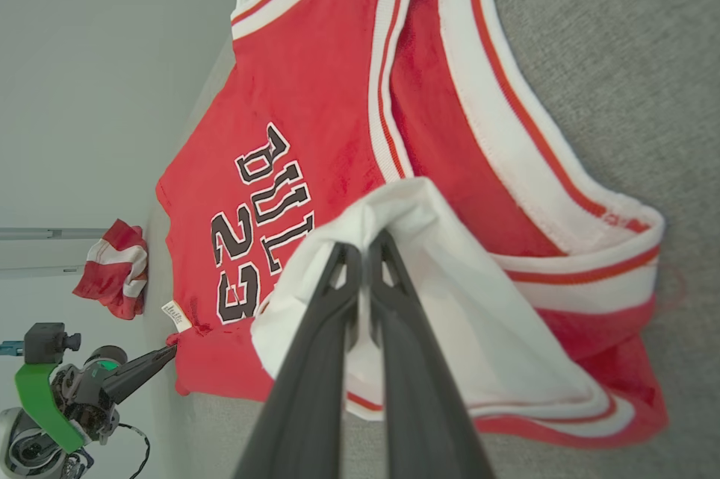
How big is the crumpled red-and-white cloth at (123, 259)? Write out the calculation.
Actual size ≈ 13.1 cm
Edges: (105, 306), (138, 226)
Size in the image = √((138 - 105)² + (306 - 226)²) = 87 px
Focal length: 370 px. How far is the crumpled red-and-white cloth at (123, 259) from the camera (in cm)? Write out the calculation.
Depth = focal length · actual size / size in the image = 370 · 13.1 / 87 = 55.7 cm
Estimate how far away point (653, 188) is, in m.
0.096
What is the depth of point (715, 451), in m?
0.090
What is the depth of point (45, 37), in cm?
56.3
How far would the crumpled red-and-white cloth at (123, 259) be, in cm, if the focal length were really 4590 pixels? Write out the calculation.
Depth = focal length · actual size / size in the image = 4590 · 13.1 / 87 = 691.1 cm
